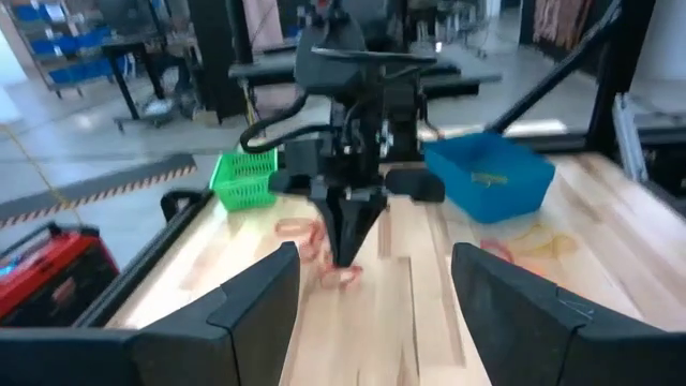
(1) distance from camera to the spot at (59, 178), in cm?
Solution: It's 305.6 cm away.
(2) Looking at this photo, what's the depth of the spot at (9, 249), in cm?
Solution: 134.9 cm.
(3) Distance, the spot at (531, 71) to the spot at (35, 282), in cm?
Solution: ~465.1 cm
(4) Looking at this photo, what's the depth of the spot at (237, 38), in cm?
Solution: The depth is 101.6 cm.
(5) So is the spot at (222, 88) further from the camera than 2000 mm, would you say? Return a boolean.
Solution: true
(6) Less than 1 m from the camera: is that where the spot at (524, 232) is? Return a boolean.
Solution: true
